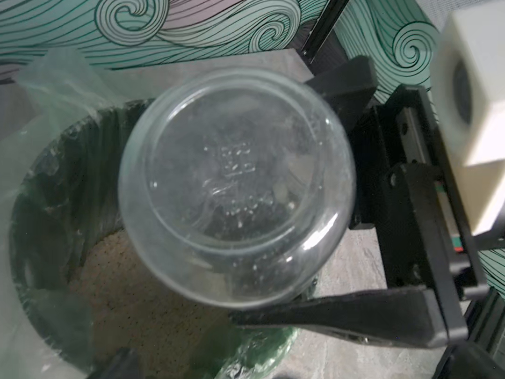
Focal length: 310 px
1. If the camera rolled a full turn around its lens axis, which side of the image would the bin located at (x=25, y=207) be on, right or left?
left
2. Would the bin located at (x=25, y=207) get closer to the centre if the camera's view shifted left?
yes
